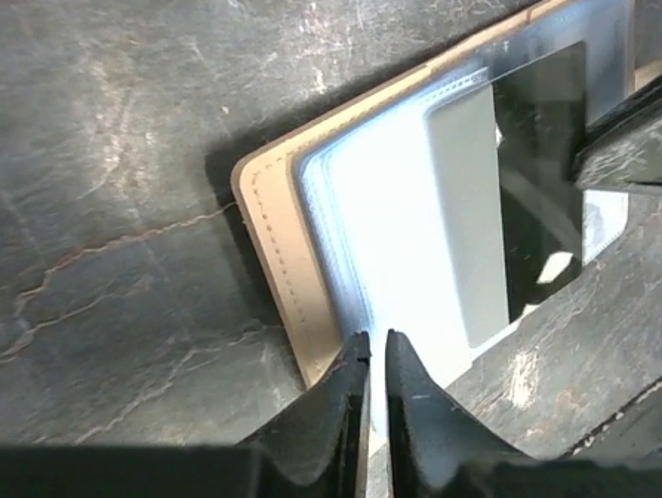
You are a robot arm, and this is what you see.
Guess how far pixel [615, 344] is from the lens. (in centimeters) Format: JSON
=> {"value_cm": 27.6}
Guess how far pixel [615, 349] is from the lens. (in centimeters) Format: JSON
=> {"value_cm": 27.7}
Guess how far pixel [566, 274] is from the lens. (in centimeters) Format: JSON
=> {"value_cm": 20.7}
Guess how far pixel [336, 178] is from the lens. (in centimeters) Format: JSON
=> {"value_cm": 13.2}
Guess how far pixel [357, 80] is from the lens. (in centimeters) Format: JSON
=> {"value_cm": 13.7}
